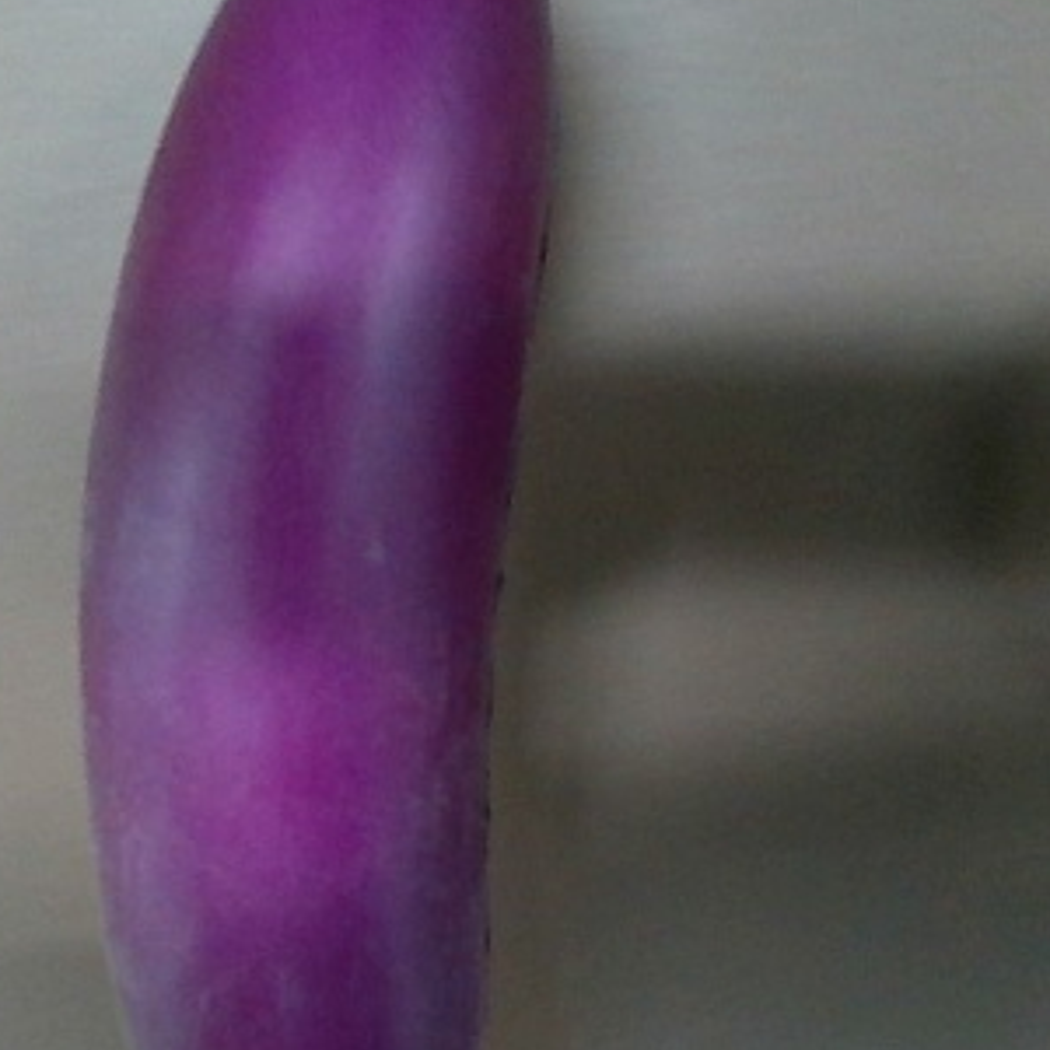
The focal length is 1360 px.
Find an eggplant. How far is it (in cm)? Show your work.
Pixel: (299, 477)
Opposite edges: (81, 634), (489, 667)
Size in pixels = sqrt((489 - 81)^2 + (667 - 634)^2) = 409 px
True size: about 3.6 cm
Depth = focal length * true size / size in pixels = 1360 * 3.6 / 409 = 12.0 cm
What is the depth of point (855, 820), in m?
0.175
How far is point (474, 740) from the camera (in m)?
0.121
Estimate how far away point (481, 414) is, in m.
0.113
